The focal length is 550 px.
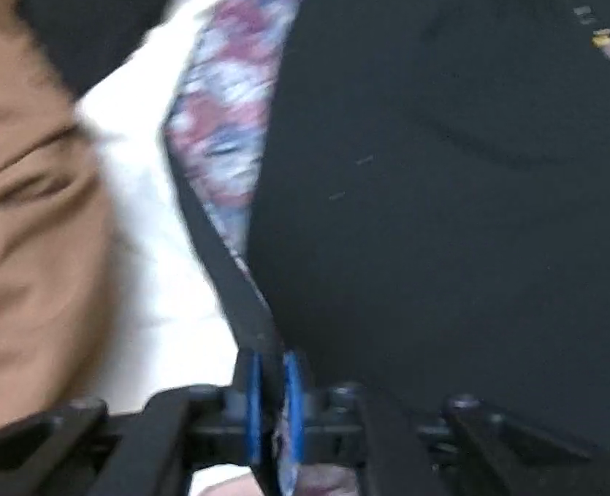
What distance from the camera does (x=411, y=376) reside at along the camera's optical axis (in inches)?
11.46

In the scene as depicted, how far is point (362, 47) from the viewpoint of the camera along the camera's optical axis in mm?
348

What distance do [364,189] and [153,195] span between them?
0.431 ft

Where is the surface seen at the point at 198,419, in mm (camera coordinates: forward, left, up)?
(93, 19, -31)

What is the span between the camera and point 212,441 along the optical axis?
0.091 metres

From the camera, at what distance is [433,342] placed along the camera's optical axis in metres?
0.297

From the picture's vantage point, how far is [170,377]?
0.936 ft

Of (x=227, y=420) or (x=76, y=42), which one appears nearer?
(x=227, y=420)

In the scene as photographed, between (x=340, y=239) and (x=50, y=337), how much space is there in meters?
0.164

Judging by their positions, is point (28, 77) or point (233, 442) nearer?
point (233, 442)

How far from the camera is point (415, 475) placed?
72 mm

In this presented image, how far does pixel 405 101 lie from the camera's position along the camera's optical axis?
0.336m

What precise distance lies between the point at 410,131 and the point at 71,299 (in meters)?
0.221

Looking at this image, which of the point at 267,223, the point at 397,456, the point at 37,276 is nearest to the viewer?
the point at 397,456

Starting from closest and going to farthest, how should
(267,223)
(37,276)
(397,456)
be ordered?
(397,456), (37,276), (267,223)

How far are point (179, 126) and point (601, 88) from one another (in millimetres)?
303

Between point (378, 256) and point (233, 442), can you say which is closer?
point (233, 442)

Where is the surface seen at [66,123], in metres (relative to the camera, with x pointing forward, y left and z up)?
(0.263, 0.126, 0.066)

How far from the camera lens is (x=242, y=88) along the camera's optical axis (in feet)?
1.062

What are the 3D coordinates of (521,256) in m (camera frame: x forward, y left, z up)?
(0.309, -0.131, -0.006)

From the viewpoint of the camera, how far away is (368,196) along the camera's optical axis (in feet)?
1.023

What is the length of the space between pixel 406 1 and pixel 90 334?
1.029 ft

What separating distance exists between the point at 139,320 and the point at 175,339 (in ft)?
0.078
